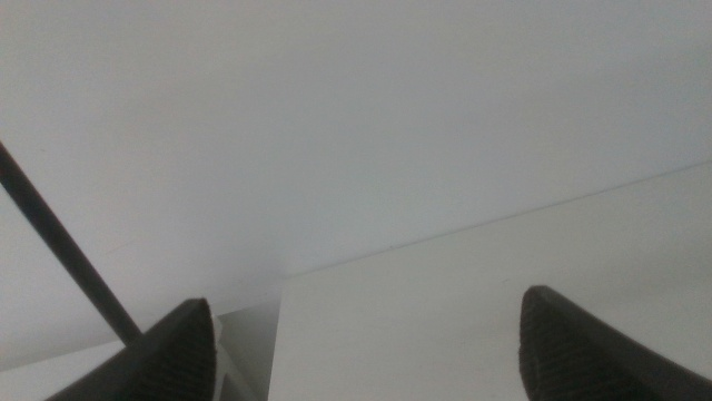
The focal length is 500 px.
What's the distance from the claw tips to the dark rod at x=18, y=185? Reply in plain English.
From the end effector fingertips to the dark rod at x=18, y=185 it is 39.7 centimeters.
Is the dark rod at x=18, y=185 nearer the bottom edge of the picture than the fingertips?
No.
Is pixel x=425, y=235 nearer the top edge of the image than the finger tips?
Yes.
